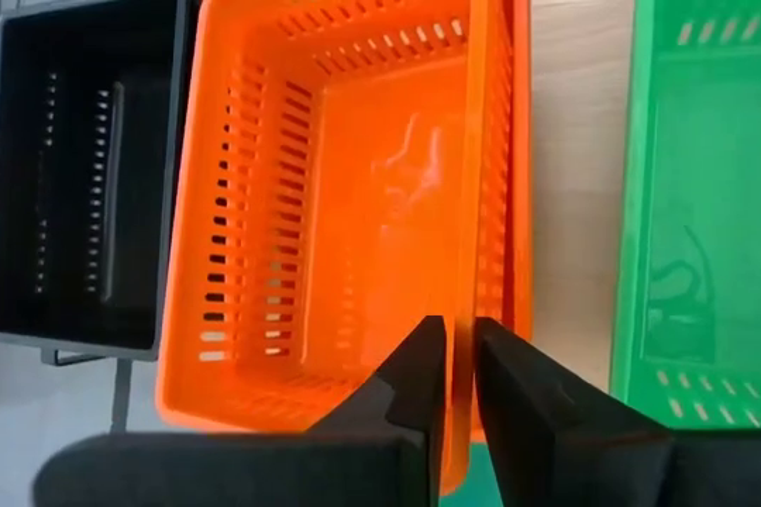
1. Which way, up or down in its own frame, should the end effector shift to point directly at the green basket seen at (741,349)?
down
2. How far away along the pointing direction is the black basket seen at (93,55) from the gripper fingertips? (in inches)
around 6.9 inches
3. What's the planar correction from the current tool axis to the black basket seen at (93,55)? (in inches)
left 7.6 inches; up 2.9 inches
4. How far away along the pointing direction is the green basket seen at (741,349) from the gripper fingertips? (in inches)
around 2.2 inches
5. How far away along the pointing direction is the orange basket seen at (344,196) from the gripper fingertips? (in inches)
around 3.7 inches
